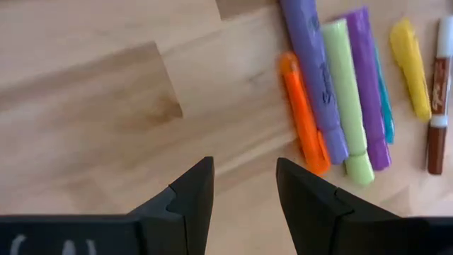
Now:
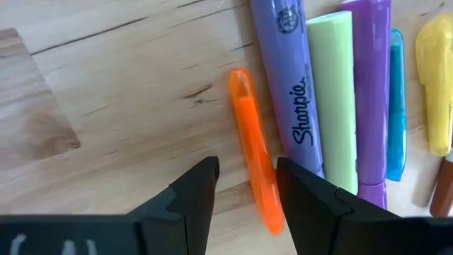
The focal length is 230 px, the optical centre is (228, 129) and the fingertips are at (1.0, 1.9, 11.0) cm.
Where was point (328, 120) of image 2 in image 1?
[341, 93]
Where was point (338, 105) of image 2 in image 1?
[346, 82]
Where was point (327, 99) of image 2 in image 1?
[338, 78]
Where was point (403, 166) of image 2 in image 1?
[394, 133]
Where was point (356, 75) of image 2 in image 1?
[354, 61]
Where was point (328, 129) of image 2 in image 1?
[342, 100]
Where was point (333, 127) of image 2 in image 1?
[344, 98]
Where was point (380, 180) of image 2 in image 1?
[383, 136]
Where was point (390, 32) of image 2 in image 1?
[371, 32]
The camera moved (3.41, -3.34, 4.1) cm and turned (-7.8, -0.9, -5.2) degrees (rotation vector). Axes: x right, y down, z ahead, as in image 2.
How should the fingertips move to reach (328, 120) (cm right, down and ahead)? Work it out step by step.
Same point in image 1: (341, 93)
Lens distortion: small
Without the rotation = (341, 93) rotated by (7.8, 0.9, 5.2) degrees = (353, 71)
Shift in y = 71 − 120 = -49 px
Pixels from centre = 71 − 129 = -58 px
Depth = (focal length × move down − pixels from centre × move ahead) / shift = (230 × (-3.34) − (-58) × 4.1) / (-49) = (-768.2 − (-237.8)) / (-49) = -530.4 / (-49) = 10.8 cm
Right of the camera = (x − centre x) × depth / focal length = (328 − 228) × 10.8 / 230 = 4.7 cm
Down from the camera = (y − centre y) × depth / focal length = (120 − 129) × 10.8 / 230 = -0.4 cm
From the fingertips = (right, down, depth) − fingertips = (4.7, -0.4, 10.8) − (1.0, 1.9, 11.0) = (3.7, -2.3, -0.2) cm
Between the fingers? no
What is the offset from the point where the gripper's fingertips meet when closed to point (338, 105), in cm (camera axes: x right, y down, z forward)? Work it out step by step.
Same point in image 1: (346, 82)
Lens distortion: small
Without the rotation = (346, 82) rotated by (7.8, 0.9, 5.2) degrees = (360, 59)
Shift in y = 59 − 105 = -46 px
Pixels from centre = 59 − 129 = -70 px
Depth = (focal length × move down − pixels from centre × move ahead) / shift = (230 × (-3.34) − (-70) × 4.1) / (-46) = (-768.2 − (-287)) / (-46) = -481.2 / (-46) = 10.5 cm
Right of the camera = (x − centre x) × depth / focal length = (338 − 228) × 10.5 / 230 = 5.0 cm
Down from the camera = (y − centre y) × depth / focal length = (105 − 129) × 10.5 / 230 = -1.1 cm
From the fingertips = (right, down, depth) − fingertips = (5.0, -1.1, 10.5) − (1.0, 1.9, 11.0) = (4.0, -3.0, -0.5) cm
Between the fingers? no
